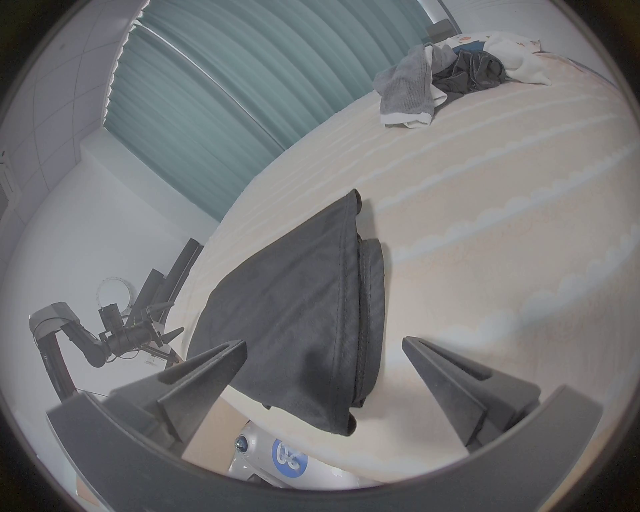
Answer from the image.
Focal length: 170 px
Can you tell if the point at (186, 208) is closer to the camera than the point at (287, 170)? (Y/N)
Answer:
N
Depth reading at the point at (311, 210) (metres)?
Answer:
0.290 m
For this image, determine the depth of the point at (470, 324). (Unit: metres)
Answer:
0.078 m
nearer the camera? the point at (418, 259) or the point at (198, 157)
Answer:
The point at (418, 259)
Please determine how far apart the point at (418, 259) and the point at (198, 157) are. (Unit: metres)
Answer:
2.394 m
